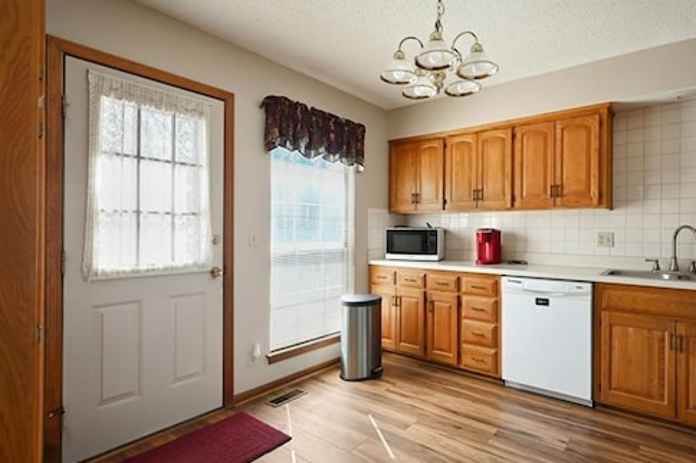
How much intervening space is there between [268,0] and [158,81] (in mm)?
814

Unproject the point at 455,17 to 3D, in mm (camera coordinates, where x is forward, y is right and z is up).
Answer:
(2316, 667, 1309)

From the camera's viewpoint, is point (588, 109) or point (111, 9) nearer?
point (111, 9)

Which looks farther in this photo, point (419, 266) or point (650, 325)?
point (419, 266)

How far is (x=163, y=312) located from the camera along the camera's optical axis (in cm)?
248

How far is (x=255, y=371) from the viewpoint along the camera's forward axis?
9.66ft

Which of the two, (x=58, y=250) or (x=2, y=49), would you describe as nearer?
(x=2, y=49)

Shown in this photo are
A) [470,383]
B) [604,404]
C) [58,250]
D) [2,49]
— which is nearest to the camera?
[2,49]

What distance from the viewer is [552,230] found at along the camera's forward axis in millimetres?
3265

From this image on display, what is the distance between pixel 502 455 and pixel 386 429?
70cm

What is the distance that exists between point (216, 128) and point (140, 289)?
1128 mm

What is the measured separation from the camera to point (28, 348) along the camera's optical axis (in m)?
1.15

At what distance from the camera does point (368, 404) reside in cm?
274

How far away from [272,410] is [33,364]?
181 centimetres

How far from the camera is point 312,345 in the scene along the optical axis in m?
3.36

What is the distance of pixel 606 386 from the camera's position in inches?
96.8

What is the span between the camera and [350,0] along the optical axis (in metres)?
2.20

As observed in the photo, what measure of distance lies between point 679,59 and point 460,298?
2314 mm

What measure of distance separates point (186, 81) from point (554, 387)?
326 centimetres

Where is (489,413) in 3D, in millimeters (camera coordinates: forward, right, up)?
(2512, 963, -1226)

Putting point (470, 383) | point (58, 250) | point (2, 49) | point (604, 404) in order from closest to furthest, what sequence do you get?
point (2, 49) < point (58, 250) < point (604, 404) < point (470, 383)

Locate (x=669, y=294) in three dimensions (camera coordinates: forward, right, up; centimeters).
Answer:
(221, 202, -39)

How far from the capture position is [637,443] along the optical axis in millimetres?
2077
